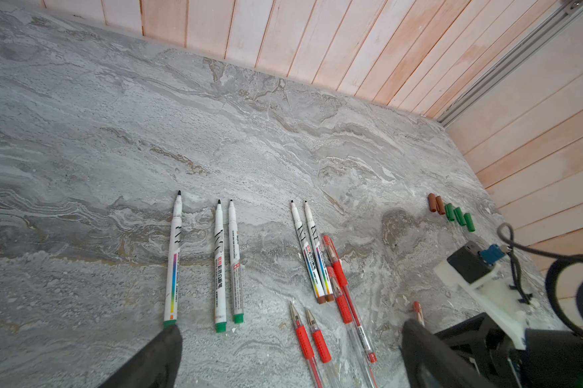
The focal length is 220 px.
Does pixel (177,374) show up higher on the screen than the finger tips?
no

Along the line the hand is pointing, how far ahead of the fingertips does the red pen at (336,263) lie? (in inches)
6.6 inches

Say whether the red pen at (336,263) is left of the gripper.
no

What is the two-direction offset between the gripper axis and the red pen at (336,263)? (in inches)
right by 2.3 inches / down by 4.4 inches

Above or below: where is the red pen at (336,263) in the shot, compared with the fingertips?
above

